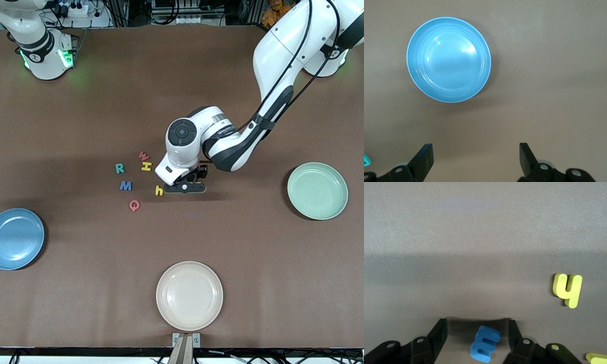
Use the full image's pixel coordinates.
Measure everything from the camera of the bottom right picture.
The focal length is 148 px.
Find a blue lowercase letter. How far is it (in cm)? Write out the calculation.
Position in the image: (485, 343)
Opposite edges: (474, 340), (495, 348)
Apparent span = sqrt((495 - 474)**2 + (348 - 340)**2) = 22 px
True span ~ 2.3 cm
Depth = focal length * true span / apparent span = 148 * 2.3 / 22 = 15.5 cm
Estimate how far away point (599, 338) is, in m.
0.155
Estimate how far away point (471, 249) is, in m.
0.141
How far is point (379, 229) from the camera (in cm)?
13.8
